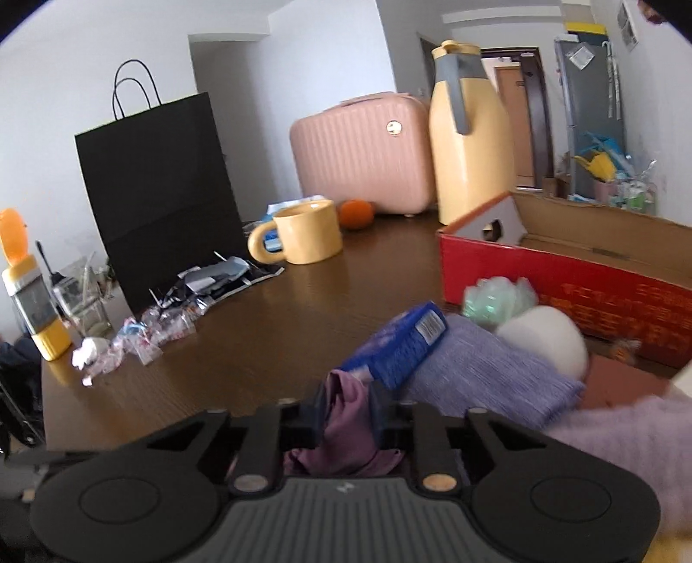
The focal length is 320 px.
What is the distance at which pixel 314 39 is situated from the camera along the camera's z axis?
2338 millimetres

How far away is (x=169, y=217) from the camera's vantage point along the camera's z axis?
46.8 cm

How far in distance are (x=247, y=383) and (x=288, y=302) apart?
141 mm

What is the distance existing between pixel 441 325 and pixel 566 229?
306 mm

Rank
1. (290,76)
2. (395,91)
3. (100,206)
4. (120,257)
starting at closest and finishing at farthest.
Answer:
(100,206) → (120,257) → (395,91) → (290,76)

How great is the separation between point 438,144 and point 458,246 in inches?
11.16

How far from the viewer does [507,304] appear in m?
0.205

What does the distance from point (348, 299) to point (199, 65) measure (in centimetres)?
488.8

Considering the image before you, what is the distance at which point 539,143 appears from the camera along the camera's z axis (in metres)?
3.385

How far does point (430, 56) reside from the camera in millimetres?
2708

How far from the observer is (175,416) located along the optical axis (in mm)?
234

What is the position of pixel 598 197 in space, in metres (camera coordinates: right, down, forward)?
(2.065, -0.929, 1.927)

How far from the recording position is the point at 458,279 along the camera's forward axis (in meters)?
0.285

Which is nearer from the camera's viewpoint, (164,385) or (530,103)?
(164,385)

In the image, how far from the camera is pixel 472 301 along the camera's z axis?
22.6cm

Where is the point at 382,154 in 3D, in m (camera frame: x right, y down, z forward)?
(0.066, -0.287, 0.542)

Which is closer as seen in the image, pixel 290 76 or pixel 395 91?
pixel 395 91

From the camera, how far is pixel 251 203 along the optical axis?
4.087m

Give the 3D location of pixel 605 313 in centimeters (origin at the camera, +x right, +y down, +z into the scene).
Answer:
(20.2, 0.2, 19.2)

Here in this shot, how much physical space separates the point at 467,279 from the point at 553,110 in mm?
4531

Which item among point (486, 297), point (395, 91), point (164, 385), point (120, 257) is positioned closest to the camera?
point (486, 297)

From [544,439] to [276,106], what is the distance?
12.653 ft

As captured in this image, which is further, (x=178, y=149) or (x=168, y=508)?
(x=178, y=149)
